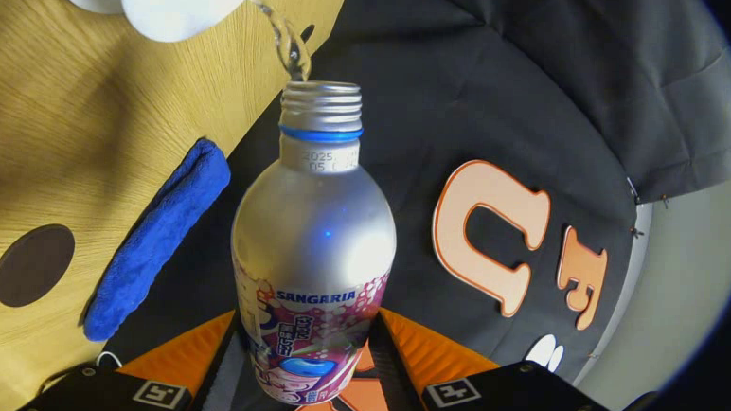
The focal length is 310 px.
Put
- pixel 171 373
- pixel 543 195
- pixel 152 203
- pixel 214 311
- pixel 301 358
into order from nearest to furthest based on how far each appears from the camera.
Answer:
pixel 171 373, pixel 301 358, pixel 152 203, pixel 214 311, pixel 543 195

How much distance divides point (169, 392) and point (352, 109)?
114mm

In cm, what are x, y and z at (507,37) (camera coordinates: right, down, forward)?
(36.0, -42.3, 55.1)

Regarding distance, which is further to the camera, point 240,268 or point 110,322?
point 110,322

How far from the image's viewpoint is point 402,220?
50.1 cm

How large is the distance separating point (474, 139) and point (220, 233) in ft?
1.631

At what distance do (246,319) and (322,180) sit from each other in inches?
2.91

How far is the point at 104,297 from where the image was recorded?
0.406ft

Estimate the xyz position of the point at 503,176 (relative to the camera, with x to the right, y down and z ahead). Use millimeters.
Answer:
(281, -58, 563)

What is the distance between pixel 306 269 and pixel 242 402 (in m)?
0.490

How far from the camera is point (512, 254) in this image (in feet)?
1.814

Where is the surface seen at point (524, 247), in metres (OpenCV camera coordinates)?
(0.334, 0.104, 0.563)

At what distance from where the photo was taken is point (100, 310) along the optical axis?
0.401 ft

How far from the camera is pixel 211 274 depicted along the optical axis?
41.6cm

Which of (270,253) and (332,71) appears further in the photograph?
(332,71)

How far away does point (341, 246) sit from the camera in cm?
8.8

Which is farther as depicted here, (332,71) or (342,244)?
(332,71)

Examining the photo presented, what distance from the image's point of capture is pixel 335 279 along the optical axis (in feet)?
0.293

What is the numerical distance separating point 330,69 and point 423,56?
0.183 m

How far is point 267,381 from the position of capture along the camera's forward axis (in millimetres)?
127

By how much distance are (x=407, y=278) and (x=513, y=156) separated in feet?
1.165

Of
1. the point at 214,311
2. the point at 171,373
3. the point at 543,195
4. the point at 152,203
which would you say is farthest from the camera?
the point at 543,195

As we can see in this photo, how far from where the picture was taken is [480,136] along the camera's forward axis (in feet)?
1.823
